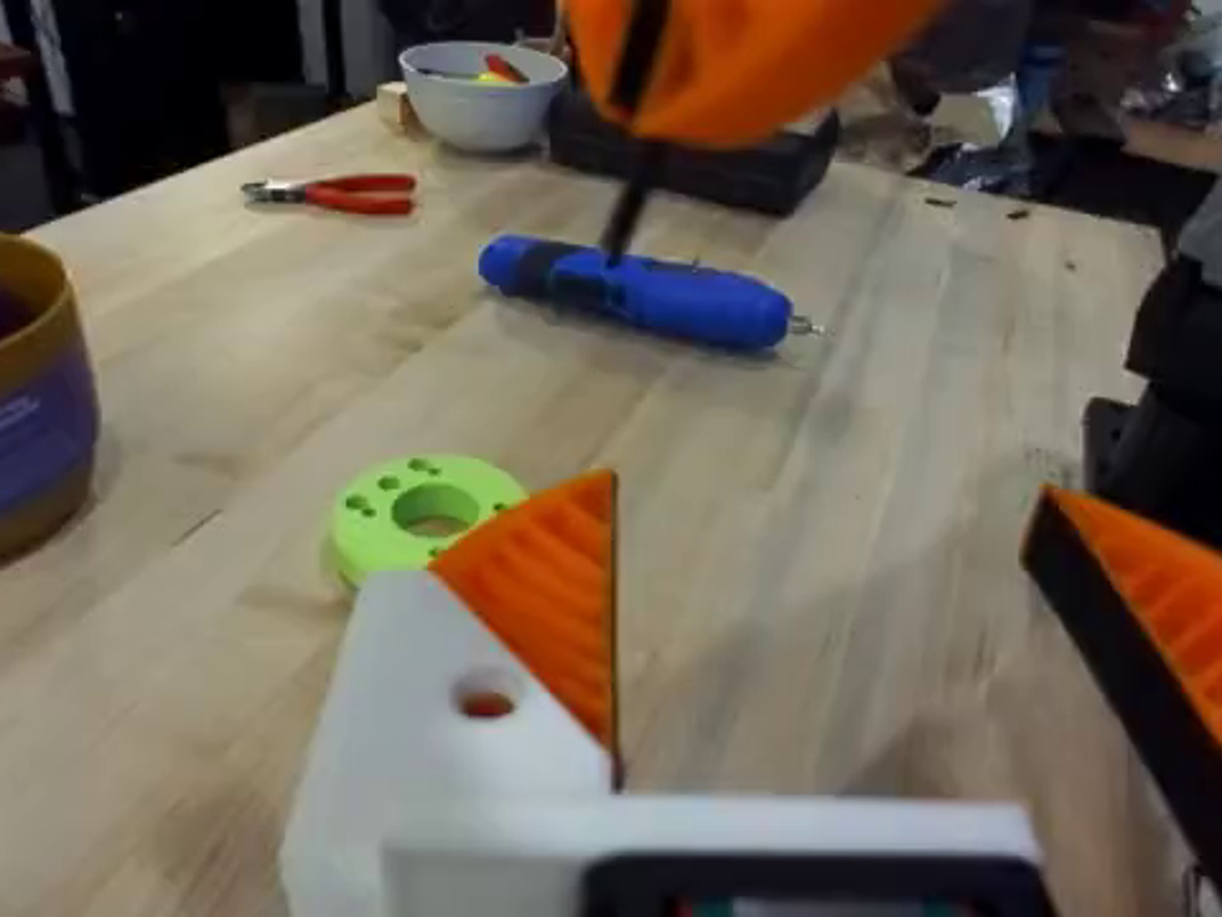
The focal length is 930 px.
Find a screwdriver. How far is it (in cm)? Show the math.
Position in the image: (709, 306)
Edges: (479, 260), (823, 329)
Size in pixels = √((823 − 479)² + (329 − 260)²) = 351 px
Physical size ≈ 23.6 cm
Depth = focal length × physical size ÷ size in pixels = 930 × 23.6 ÷ 351 = 62.5 cm
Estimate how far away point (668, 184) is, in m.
0.819
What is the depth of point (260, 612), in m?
0.378
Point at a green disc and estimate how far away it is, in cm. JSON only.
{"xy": [421, 497], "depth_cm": 42.3}
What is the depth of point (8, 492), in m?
0.370
